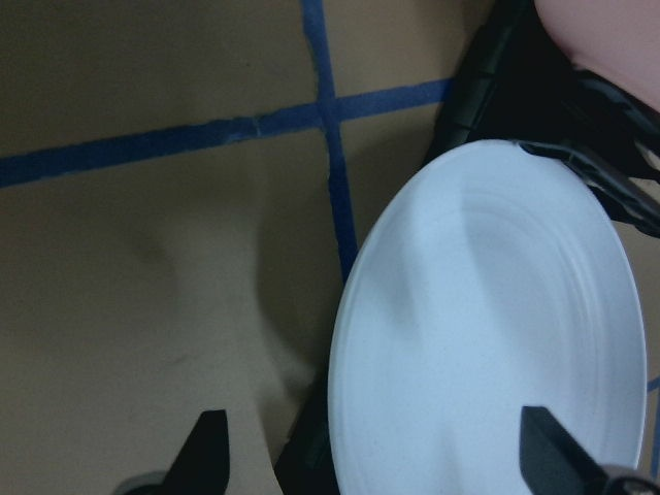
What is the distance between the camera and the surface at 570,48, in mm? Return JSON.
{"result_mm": 202}
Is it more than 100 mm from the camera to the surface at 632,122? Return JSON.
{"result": true}
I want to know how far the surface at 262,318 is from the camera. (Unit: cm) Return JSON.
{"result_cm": 21.5}
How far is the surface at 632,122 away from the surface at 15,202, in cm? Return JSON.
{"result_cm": 24.8}
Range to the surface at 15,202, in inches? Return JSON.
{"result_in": 6.6}
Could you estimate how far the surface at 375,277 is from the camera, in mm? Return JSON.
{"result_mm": 186}
